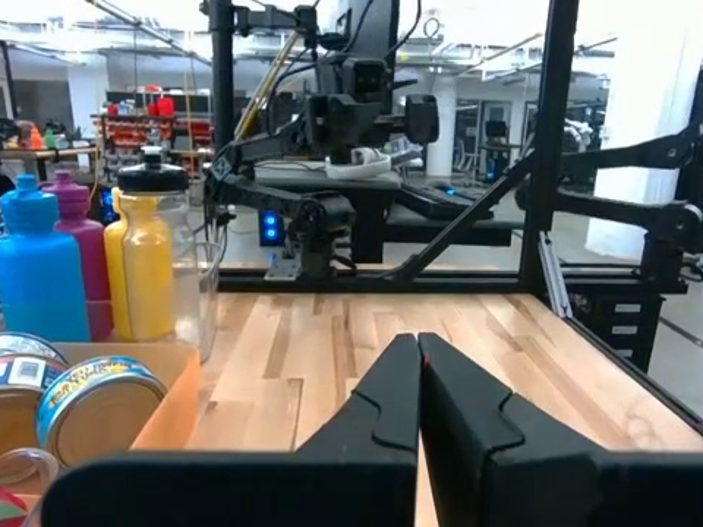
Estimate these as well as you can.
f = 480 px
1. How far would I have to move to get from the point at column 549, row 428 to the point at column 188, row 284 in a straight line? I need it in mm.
around 518 mm
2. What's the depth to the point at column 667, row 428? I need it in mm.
around 414 mm
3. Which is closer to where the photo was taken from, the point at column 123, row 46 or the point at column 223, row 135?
the point at column 223, row 135
